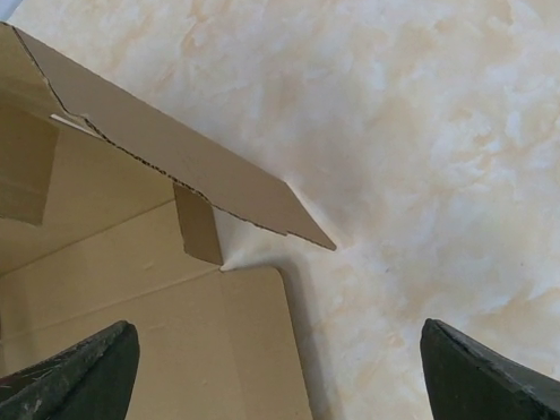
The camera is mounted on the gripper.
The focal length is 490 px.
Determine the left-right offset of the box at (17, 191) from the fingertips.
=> left: 112 mm
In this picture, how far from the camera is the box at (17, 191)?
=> 205 mm
